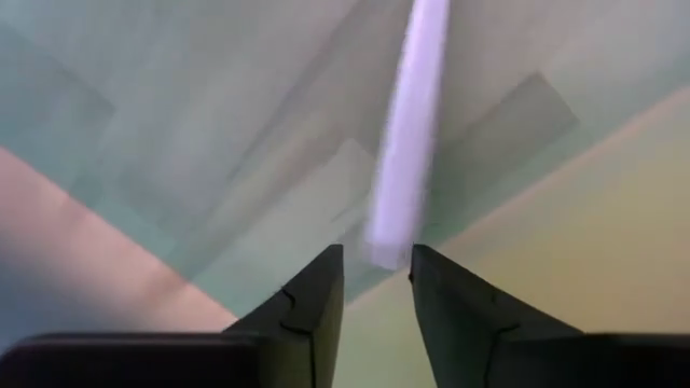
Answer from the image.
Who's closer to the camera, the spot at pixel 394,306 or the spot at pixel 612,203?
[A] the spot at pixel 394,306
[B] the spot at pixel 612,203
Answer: [B]
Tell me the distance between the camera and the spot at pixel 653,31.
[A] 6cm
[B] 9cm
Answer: [B]
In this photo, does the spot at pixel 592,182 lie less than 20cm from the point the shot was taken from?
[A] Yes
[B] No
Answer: [A]
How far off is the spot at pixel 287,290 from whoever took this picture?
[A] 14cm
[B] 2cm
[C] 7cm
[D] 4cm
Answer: [C]
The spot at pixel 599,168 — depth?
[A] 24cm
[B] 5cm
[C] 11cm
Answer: [C]
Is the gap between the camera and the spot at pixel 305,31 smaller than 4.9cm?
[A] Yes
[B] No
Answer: [B]
